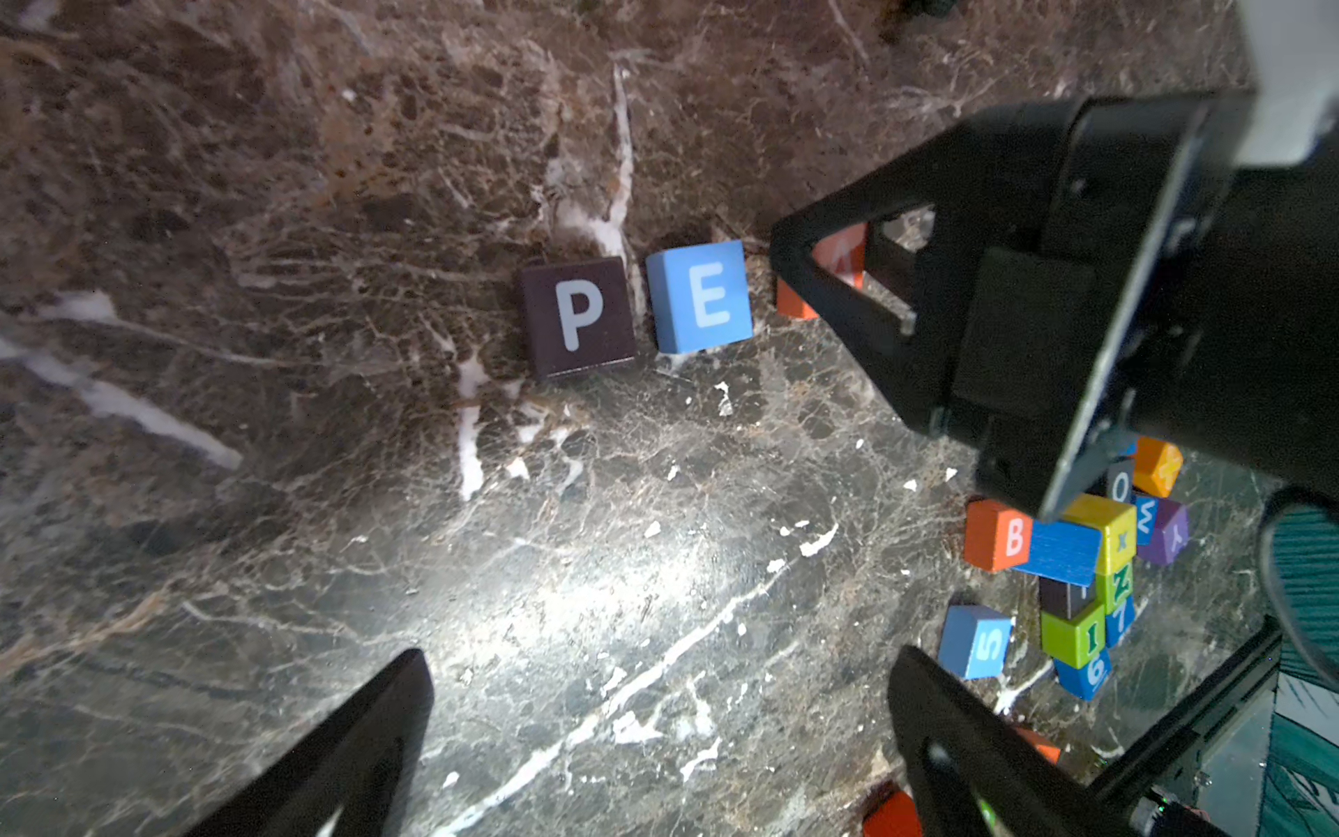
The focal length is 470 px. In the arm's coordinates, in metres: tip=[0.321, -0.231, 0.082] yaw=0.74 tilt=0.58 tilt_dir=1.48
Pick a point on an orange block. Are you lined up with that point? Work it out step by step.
Orange block: pixel (997, 547)
Spot straight below the gripper: (572, 555)
Gap right in the image: about 0.209 m
Gap up in the image: about -0.028 m
Image right, in the arm's axes = (cos(yaw), sin(yaw)) = (cos(0.74), sin(0.74)) = (0.738, 0.674)
Image up, in the arm's axes = (-sin(yaw), cos(yaw)) = (-0.674, 0.738)
Move = gap right * image right + gap up * image up = 0.209 * (0.738, 0.674) + (-0.028) * (-0.674, 0.738) = (0.173, 0.120) m
Target = tip + move = (0.321, -0.231) + (0.173, 0.120) = (0.494, -0.111) m
Length of the move = sqrt(0.173^2 + 0.120^2) = 0.211 m
Lined up (within 0.02 m)? 0.211 >= 0.02, so no
